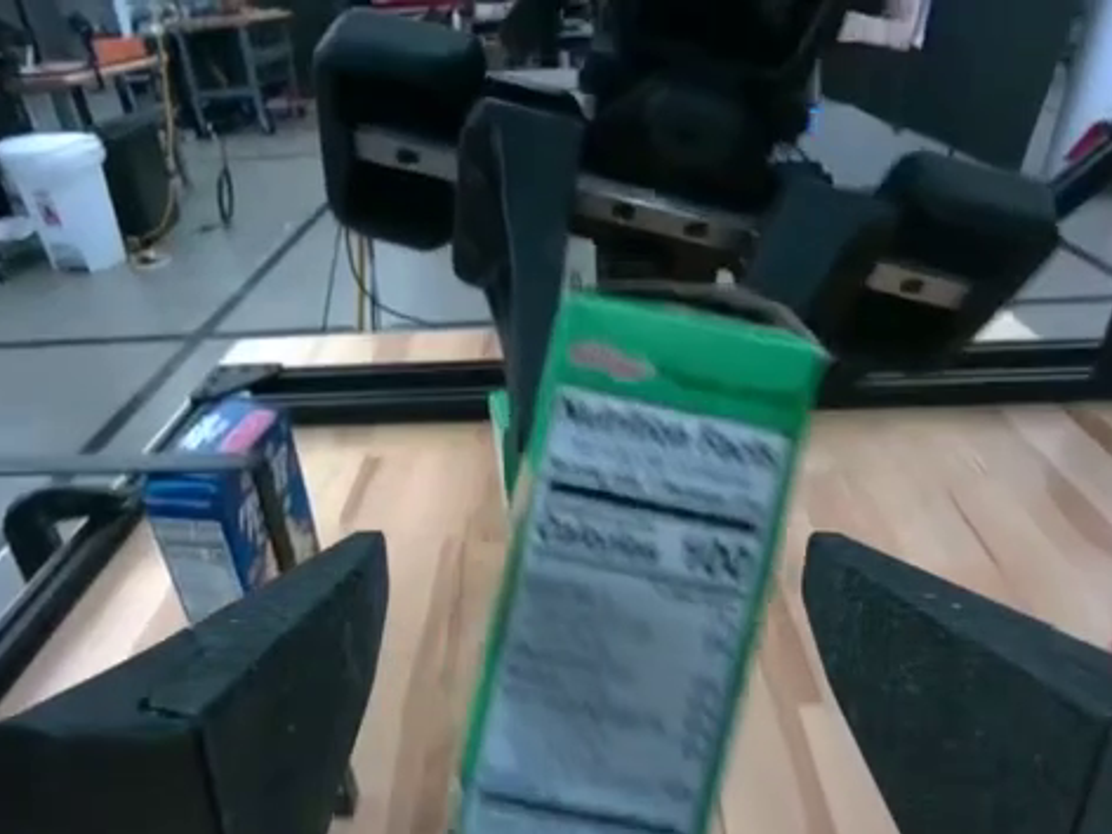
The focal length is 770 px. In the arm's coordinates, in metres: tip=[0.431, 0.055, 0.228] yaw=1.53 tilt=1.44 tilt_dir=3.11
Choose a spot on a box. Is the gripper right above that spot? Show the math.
Box: pixel (656, 470)
Spot straight below the gripper: (602, 644)
Error right in the picture ≈ 0.010 m
Error up in the picture ≈ 0.011 m
Picture right, in the arm's axes = (cos(yaw), sin(yaw)) = (cos(1.53), sin(1.53)) = (0.041, 0.999)
Picture up, in the arm's axes = (-sin(yaw), cos(yaw)) = (-0.999, 0.041)
Move = error right × picture right + error up × picture up = 0.010 × (0.041, 0.999) + 0.011 × (-0.999, 0.041) = (-0.011, 0.010) m
Target = tip + move = (0.431, 0.055) + (-0.011, 0.010) = (0.420, 0.065) m
Distance to move = √((-0.011)² + 0.010²) = 0.015 m
Lined up (within 0.02 m)? 0.015 < 0.02, so yes
